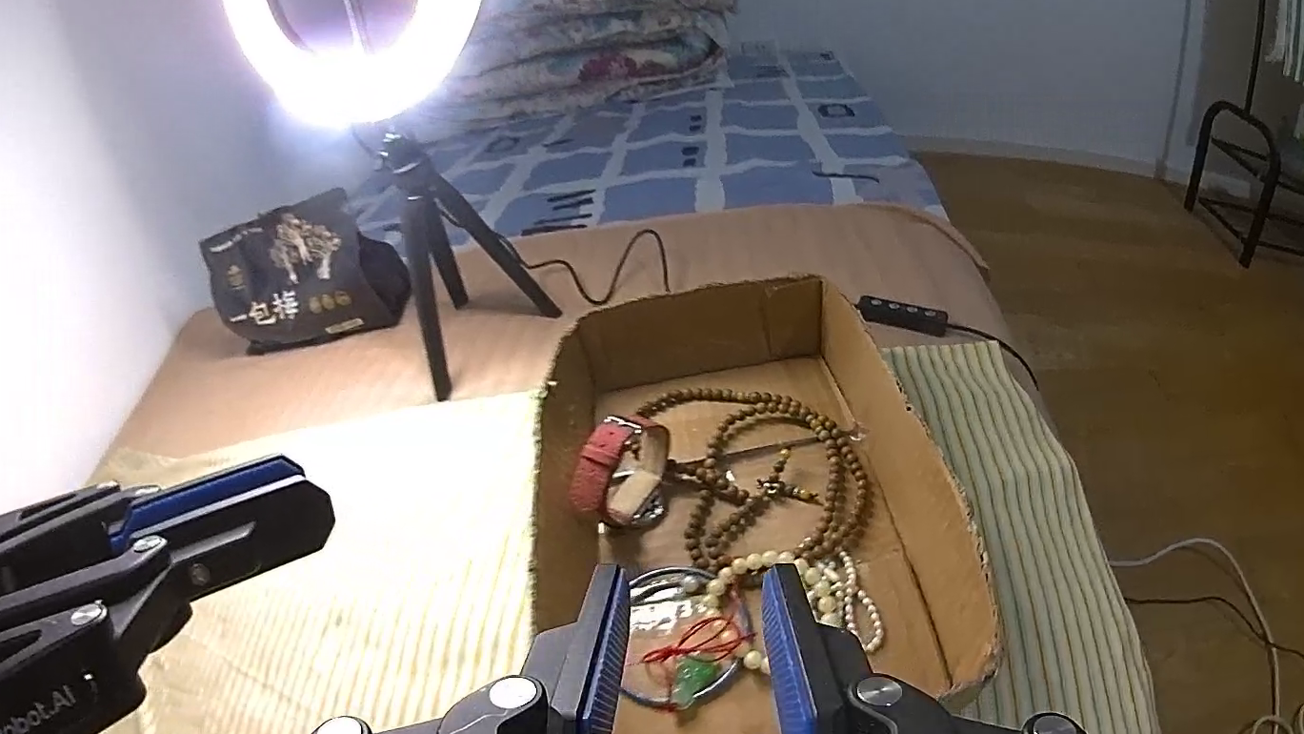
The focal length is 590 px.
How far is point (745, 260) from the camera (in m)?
0.495
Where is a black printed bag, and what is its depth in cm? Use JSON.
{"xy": [297, 275], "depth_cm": 47.2}
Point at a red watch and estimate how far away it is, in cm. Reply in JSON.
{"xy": [593, 478], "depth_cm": 27.6}
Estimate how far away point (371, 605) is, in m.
0.296
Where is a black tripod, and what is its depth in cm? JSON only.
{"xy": [434, 202], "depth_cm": 41.1}
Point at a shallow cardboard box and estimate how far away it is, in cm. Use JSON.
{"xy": [790, 336], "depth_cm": 37.6}
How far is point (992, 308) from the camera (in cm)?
43.1
